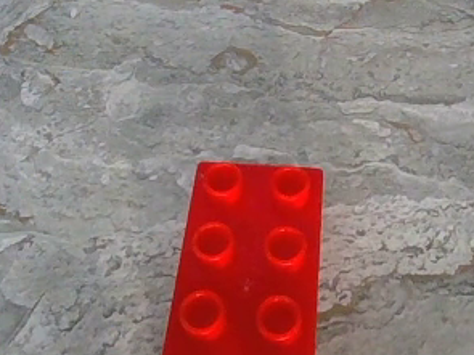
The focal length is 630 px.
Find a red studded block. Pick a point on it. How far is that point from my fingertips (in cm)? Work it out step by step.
Where the fingertips would meet: at (300, 347), depth ≈ 9.3 cm
Red studded block: at (240, 314), depth ≈ 13.1 cm
Forward = object depth − fingertip depth = 13.1 − 9.3 = 3.8 cm
Right of the fingertips ≈ -1.2 cm
Down from the fingertips ≈ 0.7 cm
Distance = √(forward² + right² + down²) = √(3.8² + (-1.2)² + 0.7²) = 4.0 cm
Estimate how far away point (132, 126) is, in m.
0.187
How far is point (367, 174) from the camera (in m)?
0.177
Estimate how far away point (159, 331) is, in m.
0.151
